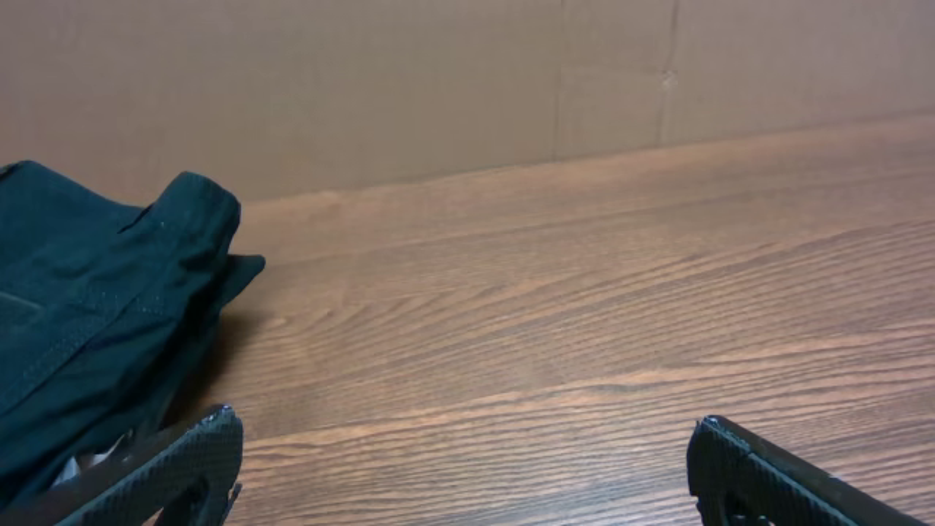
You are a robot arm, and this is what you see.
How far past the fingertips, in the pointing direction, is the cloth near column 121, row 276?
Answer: Still 6.2 inches.
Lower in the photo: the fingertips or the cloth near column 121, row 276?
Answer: The fingertips are lower in the photo.
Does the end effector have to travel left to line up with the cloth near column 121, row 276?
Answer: Yes.
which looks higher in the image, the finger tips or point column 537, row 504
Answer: In the image, the finger tips appear higher than point column 537, row 504.
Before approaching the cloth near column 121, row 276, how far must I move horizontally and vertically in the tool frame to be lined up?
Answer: It's 7.5 inches to the left and 1.9 inches down.
